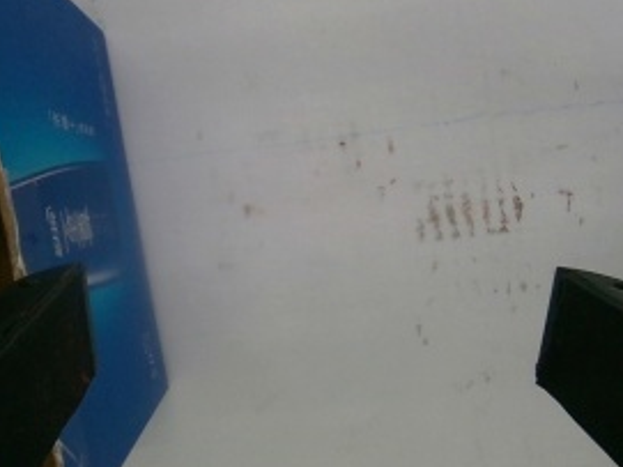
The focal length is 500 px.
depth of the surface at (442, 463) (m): 0.365
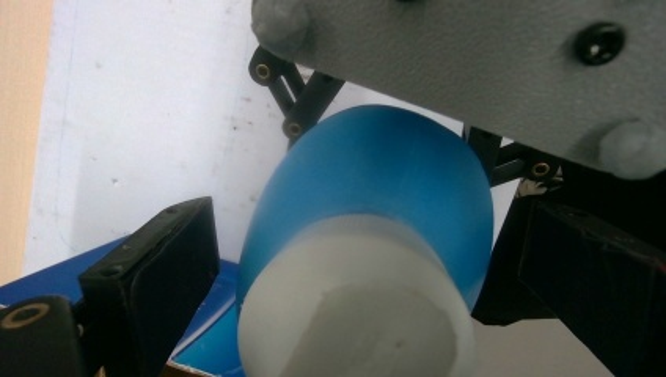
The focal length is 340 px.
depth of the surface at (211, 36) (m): 0.340
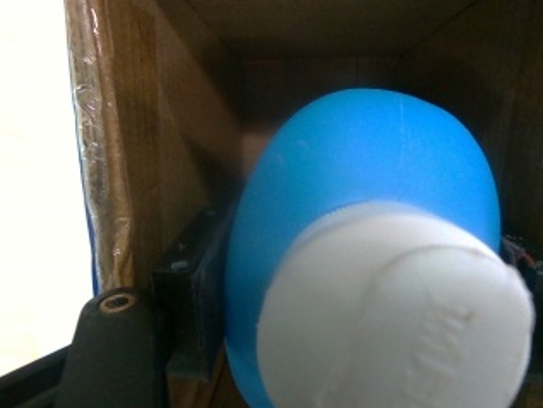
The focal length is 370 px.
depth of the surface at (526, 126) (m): 0.084
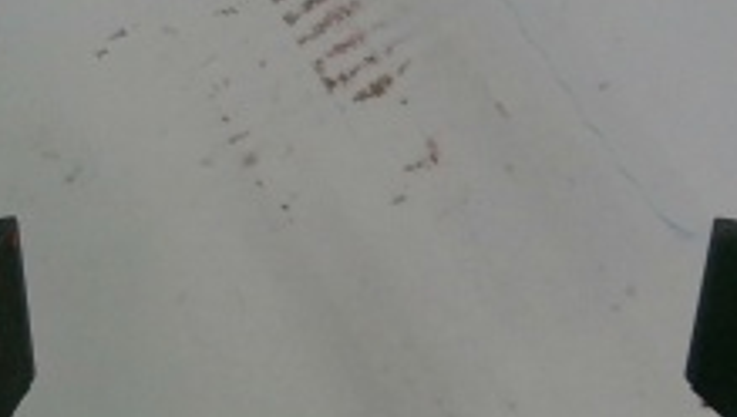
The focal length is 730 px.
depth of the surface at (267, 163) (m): 0.273
